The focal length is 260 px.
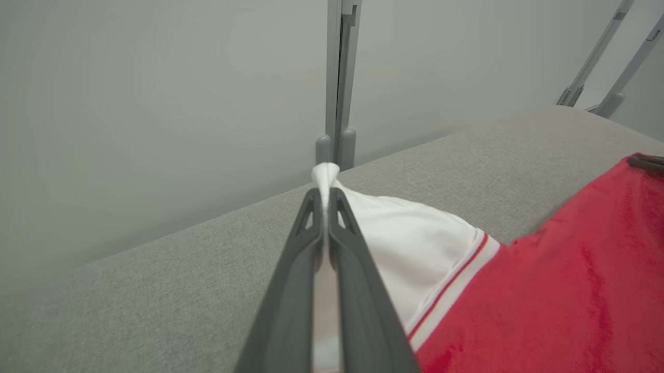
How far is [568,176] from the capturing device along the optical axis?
342mm

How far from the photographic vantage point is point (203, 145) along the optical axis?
1.562ft

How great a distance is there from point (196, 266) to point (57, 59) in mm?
355

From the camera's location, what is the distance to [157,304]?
19.8 cm

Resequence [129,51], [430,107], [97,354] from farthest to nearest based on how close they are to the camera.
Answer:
[430,107] > [129,51] > [97,354]

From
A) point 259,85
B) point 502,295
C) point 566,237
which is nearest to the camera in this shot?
point 502,295

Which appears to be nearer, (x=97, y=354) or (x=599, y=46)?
(x=97, y=354)

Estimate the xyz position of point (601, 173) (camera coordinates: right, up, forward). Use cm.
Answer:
(39.4, 1.1, 35.3)

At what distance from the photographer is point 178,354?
17.1 cm

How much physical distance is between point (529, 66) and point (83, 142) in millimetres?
1042

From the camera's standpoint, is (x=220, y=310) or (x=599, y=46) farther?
(x=599, y=46)

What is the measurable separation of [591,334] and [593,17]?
0.93 m

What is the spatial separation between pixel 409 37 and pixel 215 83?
0.38 metres

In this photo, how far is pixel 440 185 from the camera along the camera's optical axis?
0.32 meters

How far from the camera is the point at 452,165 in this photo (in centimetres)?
35.9

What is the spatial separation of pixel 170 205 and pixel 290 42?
16.04 inches

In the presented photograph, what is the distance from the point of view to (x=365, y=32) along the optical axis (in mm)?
468

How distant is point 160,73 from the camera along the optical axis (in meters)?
0.38

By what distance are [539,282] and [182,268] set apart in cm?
32.0

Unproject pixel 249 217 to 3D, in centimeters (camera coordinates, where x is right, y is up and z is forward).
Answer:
(-9.1, -4.0, 27.9)

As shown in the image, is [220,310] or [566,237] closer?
[220,310]

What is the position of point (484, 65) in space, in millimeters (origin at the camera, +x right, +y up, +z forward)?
(384, 294, 628)

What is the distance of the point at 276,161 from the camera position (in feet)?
1.86
